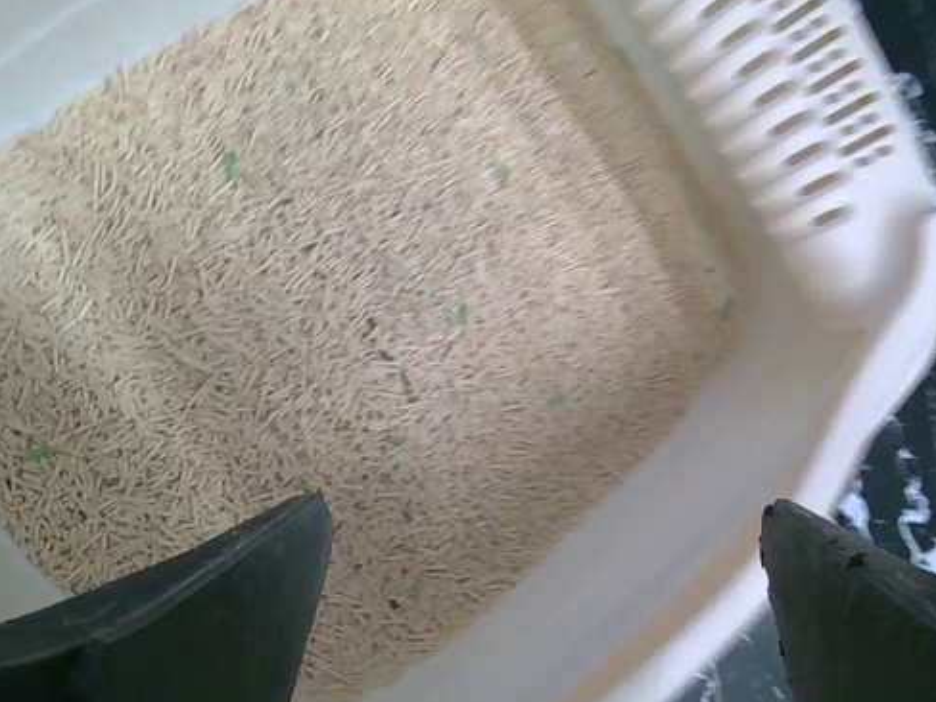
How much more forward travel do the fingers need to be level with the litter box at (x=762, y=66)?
Roughly 18.5 cm ahead of the tips.
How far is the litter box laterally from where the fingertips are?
Around 7.6 cm right.
